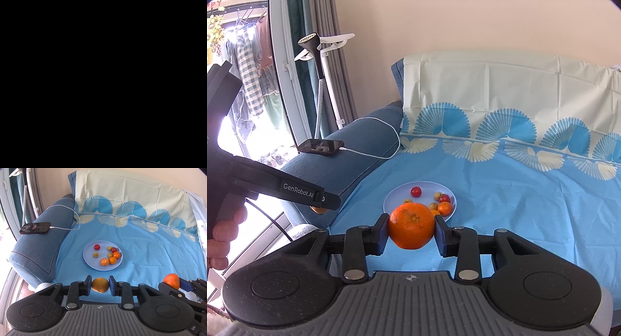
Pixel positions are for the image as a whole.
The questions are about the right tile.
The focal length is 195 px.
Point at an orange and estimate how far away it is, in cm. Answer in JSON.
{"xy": [411, 225], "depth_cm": 12.0}
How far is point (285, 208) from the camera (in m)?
0.47
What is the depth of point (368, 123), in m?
0.75
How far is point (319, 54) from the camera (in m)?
0.76
